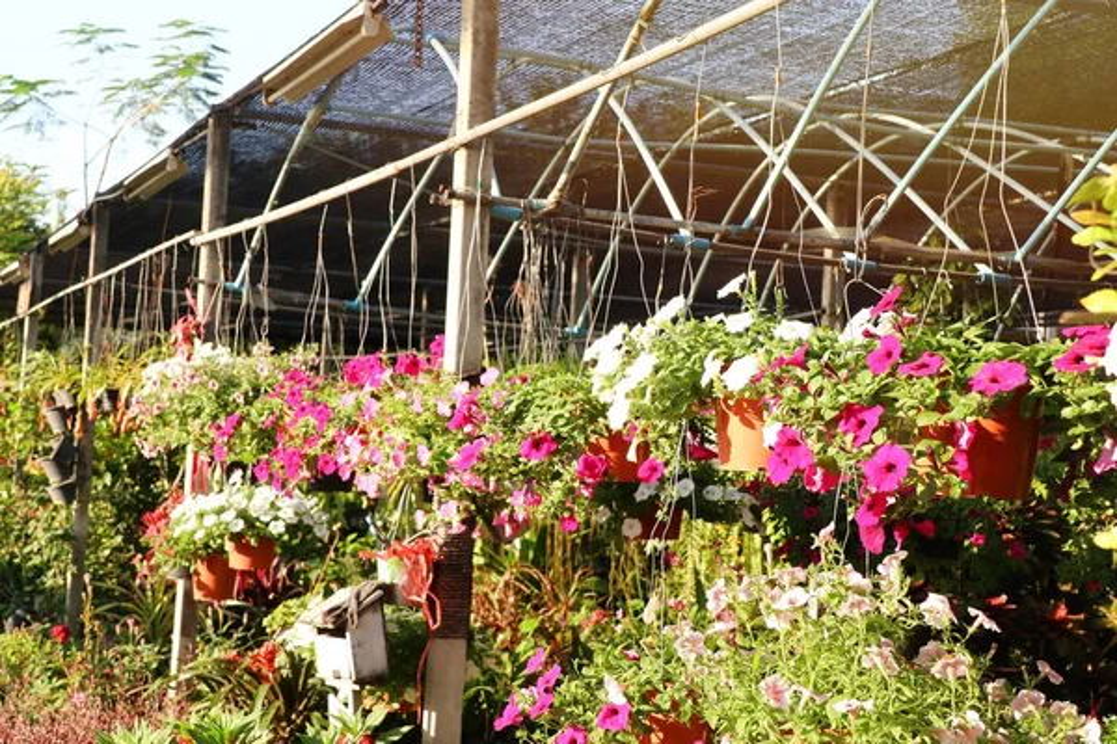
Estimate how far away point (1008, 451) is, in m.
2.680
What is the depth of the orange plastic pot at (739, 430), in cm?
308.4
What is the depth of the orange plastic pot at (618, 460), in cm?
377.3
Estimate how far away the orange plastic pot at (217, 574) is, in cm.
612.5
